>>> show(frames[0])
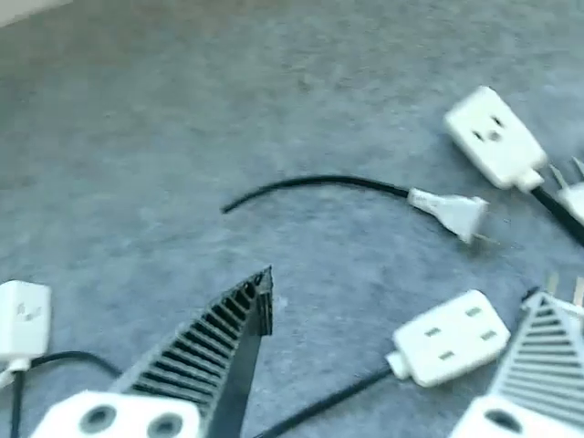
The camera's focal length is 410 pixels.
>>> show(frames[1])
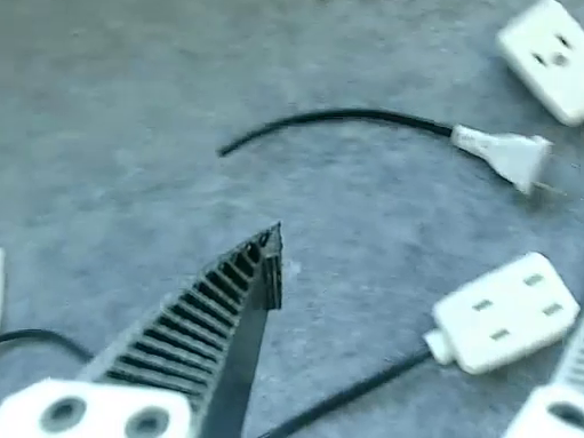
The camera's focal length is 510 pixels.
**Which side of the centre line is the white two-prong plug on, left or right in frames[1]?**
right

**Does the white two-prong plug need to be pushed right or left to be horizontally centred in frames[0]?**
left

